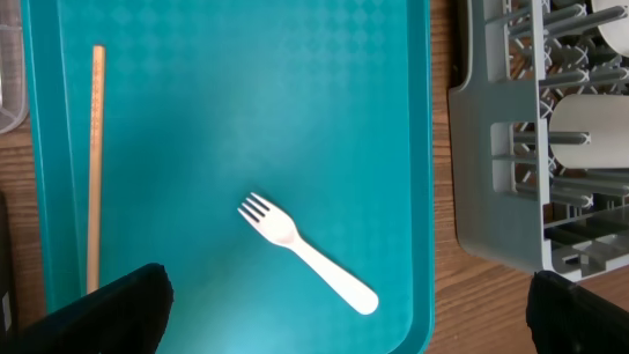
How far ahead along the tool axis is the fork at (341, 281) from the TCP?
17.9 cm

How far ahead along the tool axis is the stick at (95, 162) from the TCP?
16.5 cm

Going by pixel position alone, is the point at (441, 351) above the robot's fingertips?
no

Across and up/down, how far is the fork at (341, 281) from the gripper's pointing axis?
left: 0.8 cm, then down: 18.0 cm

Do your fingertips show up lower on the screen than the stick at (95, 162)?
yes

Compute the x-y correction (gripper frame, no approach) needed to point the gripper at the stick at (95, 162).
left: 18.3 cm, then down: 5.2 cm

